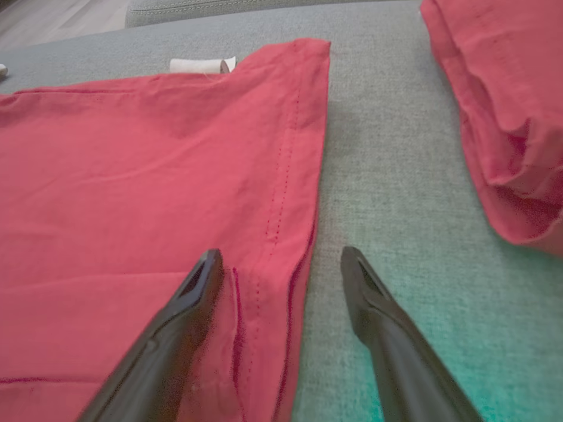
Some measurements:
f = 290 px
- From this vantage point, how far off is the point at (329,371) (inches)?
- Approximately 3.3in.
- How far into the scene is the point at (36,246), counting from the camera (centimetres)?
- Approximately 11.6cm.
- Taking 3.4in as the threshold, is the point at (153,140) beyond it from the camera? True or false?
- True.
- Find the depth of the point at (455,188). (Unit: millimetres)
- Approximately 114mm.
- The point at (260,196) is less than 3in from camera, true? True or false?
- False.
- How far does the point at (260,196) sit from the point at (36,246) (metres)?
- Approximately 0.094m.
